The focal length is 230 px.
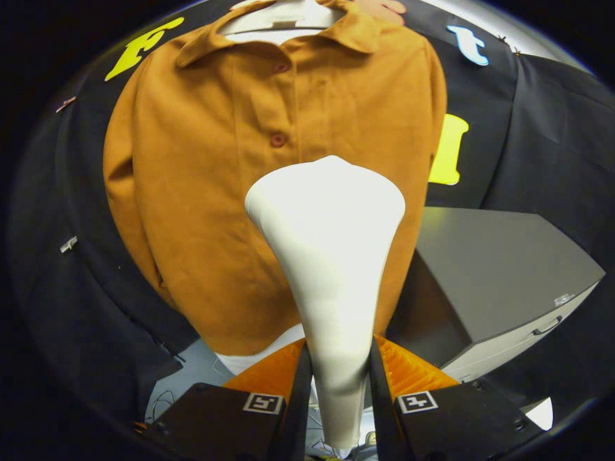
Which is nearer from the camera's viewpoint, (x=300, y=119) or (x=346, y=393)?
(x=346, y=393)

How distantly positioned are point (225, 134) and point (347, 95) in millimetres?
127

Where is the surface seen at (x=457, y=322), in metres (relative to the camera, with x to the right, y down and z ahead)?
(0.151, 0.107, 0.178)

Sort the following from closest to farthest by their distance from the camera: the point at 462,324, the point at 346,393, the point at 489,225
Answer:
the point at 346,393 → the point at 462,324 → the point at 489,225

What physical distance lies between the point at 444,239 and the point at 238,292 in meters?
0.314

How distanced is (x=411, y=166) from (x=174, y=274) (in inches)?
12.63

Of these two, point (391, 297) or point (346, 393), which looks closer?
point (346, 393)

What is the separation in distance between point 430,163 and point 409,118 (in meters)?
0.071

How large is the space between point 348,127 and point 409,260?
20.0 centimetres

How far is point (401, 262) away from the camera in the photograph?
27.0 cm

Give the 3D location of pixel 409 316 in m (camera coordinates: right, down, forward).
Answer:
(0.150, 0.147, 0.293)

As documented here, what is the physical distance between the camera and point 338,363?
3.89 inches

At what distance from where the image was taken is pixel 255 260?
26.8 centimetres

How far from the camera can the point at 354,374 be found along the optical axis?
3.84 inches

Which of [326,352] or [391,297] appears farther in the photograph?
[391,297]

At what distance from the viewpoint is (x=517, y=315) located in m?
0.157

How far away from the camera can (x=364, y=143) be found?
0.215m

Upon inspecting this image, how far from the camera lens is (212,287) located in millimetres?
273

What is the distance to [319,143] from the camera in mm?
213

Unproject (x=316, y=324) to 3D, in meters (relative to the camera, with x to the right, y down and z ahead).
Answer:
(0.003, 0.055, 0.108)

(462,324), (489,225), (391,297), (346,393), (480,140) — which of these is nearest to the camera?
(346,393)

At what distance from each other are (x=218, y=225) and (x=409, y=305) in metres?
0.289

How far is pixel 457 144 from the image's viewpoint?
0.668 metres
